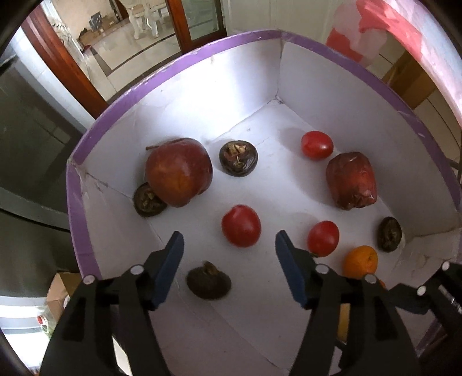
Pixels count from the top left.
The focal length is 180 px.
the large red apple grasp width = 0.06 metres
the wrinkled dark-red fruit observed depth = 0.14 metres
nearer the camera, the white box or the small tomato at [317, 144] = the white box
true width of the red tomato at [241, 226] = 0.04 metres
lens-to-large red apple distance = 0.14 metres
